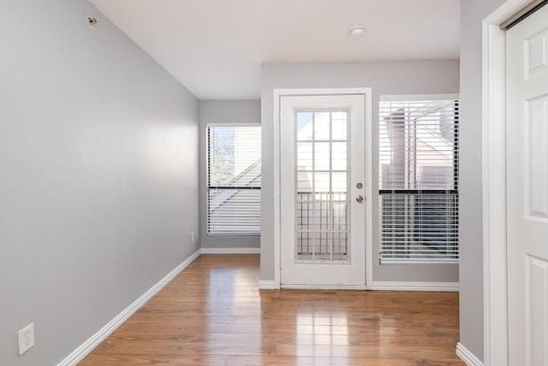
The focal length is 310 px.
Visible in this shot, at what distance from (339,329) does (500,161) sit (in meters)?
1.57

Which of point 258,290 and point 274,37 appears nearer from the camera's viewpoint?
point 274,37

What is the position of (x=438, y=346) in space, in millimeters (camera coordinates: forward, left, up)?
(2057, -1117, -1108)

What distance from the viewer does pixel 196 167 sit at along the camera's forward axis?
455cm

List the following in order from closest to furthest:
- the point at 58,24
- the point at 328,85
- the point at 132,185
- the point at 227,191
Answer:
the point at 58,24, the point at 132,185, the point at 328,85, the point at 227,191

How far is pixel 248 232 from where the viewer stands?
479cm

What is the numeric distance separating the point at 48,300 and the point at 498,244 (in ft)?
8.16

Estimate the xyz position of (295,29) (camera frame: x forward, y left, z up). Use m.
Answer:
(2.46, -0.17, 1.23)

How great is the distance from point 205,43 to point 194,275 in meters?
2.53

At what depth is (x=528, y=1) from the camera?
1.40 m

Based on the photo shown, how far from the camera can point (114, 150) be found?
238cm

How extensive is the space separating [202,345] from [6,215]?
1383 millimetres

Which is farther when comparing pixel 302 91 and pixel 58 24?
pixel 302 91

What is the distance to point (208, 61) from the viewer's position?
3.13 metres

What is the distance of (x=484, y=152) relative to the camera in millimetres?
1681

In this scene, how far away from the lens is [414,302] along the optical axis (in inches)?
111

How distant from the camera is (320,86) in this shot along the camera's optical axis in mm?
3142

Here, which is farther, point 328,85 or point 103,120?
point 328,85

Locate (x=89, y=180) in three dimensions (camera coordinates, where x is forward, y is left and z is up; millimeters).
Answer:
(2081, 1239, 15)

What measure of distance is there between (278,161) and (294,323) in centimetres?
155

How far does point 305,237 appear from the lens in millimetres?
3238

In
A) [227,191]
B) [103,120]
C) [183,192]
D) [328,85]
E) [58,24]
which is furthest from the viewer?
[227,191]

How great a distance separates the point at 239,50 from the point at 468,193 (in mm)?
2230
